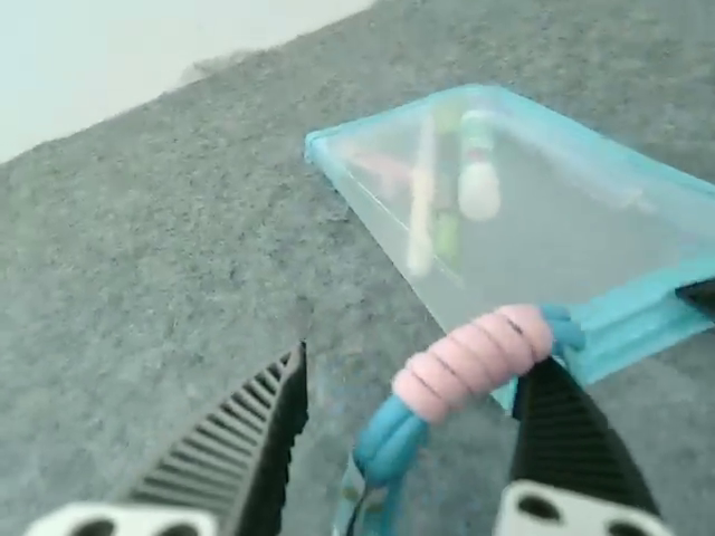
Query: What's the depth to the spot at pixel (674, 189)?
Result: 0.256m
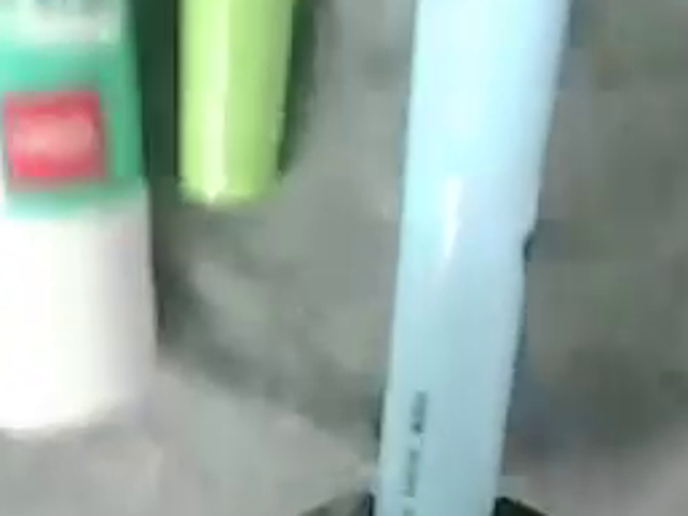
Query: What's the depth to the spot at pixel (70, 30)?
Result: 0.110m
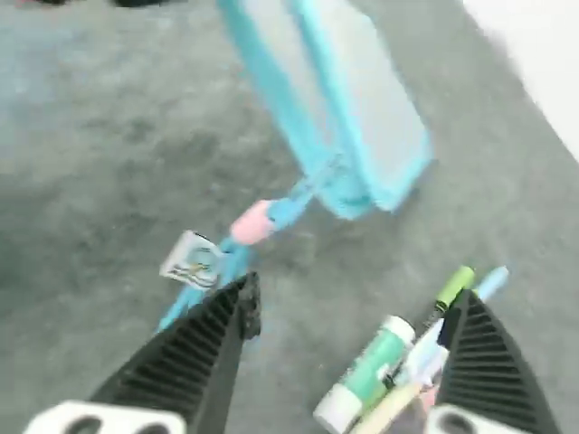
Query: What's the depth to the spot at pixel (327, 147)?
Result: 0.172m
